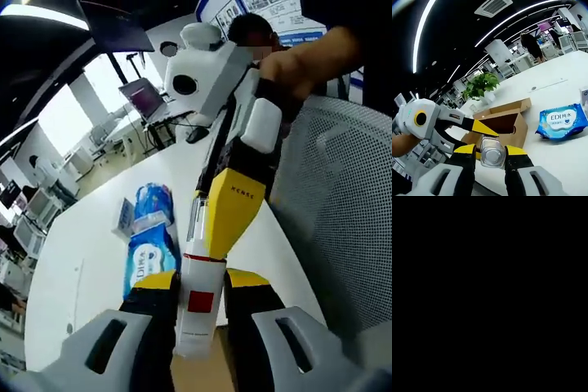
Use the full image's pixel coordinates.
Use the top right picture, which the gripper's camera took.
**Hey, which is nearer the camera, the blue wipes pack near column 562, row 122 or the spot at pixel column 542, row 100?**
the blue wipes pack near column 562, row 122

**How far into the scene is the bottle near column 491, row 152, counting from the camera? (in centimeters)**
8.3 centimeters

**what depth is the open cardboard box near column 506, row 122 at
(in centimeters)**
35.0 centimeters

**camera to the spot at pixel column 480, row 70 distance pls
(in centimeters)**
579.4 centimeters

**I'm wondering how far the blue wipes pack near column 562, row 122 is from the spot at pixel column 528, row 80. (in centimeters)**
57.9 centimeters

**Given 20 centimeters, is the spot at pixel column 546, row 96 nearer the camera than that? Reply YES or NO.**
NO

